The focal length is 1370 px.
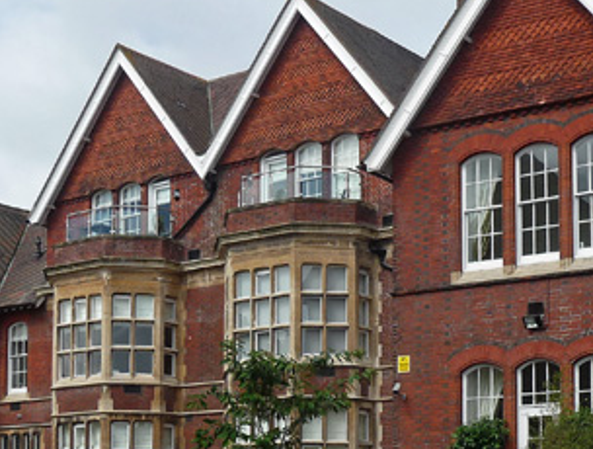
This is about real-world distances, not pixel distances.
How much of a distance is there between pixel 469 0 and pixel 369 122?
7501 mm

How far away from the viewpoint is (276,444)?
1809cm

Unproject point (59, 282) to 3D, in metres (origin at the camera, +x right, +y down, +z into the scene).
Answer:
(-6.25, 1.52, 36.22)

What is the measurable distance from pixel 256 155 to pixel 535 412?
519 inches

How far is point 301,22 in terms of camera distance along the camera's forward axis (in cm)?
3472

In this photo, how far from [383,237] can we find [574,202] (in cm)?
811

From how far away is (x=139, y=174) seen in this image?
3802 centimetres

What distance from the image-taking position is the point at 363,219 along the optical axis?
1248 inches

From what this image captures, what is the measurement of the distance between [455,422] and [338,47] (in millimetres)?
12001

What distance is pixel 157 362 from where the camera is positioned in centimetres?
3502

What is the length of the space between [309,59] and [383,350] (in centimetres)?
783

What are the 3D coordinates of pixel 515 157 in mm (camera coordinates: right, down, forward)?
(4044, -1240, 25151)

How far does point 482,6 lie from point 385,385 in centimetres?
978

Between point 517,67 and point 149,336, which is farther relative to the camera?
point 149,336

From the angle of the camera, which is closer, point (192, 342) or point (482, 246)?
point (482, 246)

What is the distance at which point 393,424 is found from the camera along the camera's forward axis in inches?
1081

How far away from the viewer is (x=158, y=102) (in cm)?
3765

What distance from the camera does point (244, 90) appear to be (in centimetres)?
3509

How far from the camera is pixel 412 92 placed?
26.2 meters

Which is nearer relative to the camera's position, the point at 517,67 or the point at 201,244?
the point at 517,67

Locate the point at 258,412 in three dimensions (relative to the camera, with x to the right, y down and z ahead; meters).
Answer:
(-0.51, 2.52, 18.28)
